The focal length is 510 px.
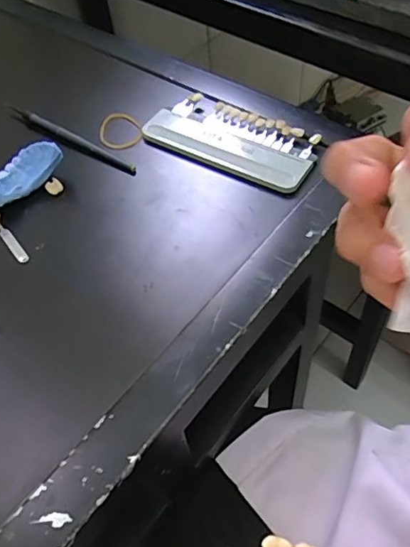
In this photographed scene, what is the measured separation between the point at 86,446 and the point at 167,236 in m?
0.156

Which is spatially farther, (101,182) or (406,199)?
(101,182)

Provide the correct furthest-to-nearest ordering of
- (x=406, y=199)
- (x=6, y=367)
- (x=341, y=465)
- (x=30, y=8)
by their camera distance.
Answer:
(x=30, y=8) → (x=341, y=465) → (x=6, y=367) → (x=406, y=199)

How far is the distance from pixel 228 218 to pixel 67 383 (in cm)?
16.2

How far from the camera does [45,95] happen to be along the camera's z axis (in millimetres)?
657

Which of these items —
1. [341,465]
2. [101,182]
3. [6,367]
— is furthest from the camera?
[101,182]

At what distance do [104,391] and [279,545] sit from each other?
194 millimetres

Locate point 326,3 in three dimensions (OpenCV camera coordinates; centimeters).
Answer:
(10.8, -24.0, 44.9)

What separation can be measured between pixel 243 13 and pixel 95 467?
413 mm

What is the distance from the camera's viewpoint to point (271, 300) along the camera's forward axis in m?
0.336

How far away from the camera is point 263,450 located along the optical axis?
0.406 metres

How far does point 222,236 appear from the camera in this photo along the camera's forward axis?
14.60 inches

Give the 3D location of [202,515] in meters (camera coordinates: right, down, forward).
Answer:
(-0.002, 0.191, 0.409)

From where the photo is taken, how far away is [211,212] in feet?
1.269

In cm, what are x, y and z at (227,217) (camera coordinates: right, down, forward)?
(1.7, -4.2, 38.3)

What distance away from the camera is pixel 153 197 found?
0.405 meters

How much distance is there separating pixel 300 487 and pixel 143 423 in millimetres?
156

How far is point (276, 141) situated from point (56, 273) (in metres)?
0.210

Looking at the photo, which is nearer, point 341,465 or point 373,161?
point 373,161

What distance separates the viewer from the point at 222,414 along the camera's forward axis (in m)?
0.418

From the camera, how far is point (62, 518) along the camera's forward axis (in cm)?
26.3

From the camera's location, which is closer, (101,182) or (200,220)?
(200,220)

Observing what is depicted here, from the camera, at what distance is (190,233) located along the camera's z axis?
37.5 cm
